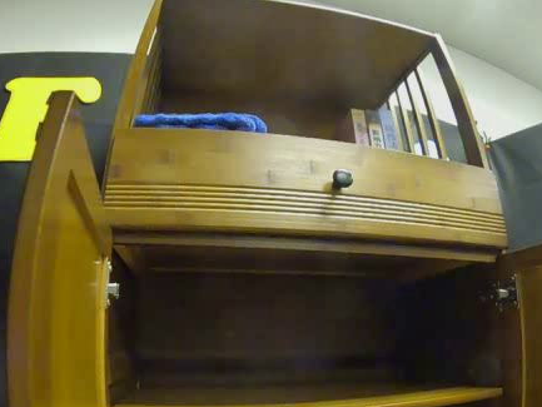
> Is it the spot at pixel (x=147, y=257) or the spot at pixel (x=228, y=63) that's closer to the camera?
The spot at pixel (x=147, y=257)
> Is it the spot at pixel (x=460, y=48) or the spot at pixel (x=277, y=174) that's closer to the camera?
The spot at pixel (x=277, y=174)
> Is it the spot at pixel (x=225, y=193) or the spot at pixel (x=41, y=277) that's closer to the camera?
The spot at pixel (x=41, y=277)
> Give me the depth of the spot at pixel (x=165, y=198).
45.8 cm
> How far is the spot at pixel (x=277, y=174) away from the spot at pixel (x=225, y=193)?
7.2 cm
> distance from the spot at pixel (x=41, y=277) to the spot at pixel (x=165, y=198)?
30.7 cm
